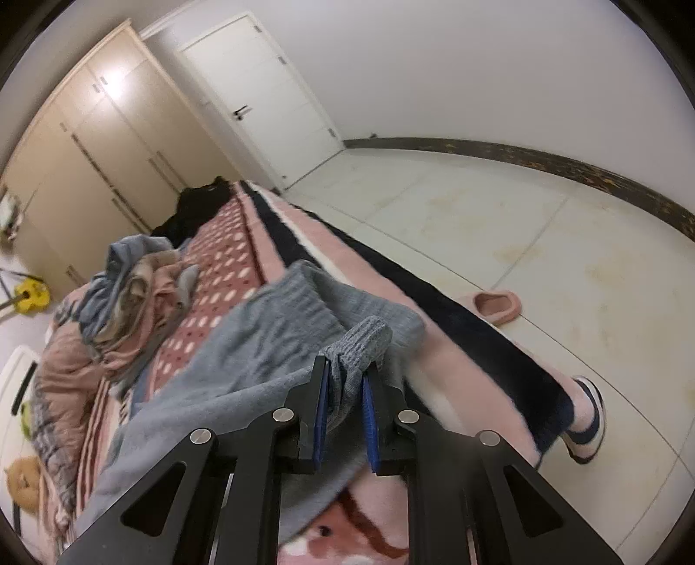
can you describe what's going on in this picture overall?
a gripper is holding up part of a grey garment over a bed in a bedroom. more clothes are heaped on the bed, with a tall wardrobe and a closed white door further back. some footwear sits on the pale floor beside the bed.
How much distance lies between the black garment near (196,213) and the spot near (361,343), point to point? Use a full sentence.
The real-world distance between the black garment near (196,213) and the spot near (361,343) is approximately 101.7 cm.
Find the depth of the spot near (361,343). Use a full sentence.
By my estimate, the spot near (361,343) is 11.5 cm from the camera.
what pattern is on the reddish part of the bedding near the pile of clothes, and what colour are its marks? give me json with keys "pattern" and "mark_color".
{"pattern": "polka dots", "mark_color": "white"}
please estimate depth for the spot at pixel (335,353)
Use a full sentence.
The spot at pixel (335,353) lies at roughly 11.3 cm from the camera.
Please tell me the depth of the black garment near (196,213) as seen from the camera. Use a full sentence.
The depth of the black garment near (196,213) is 88.9 cm.
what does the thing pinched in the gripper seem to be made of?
soft grey knit fabric
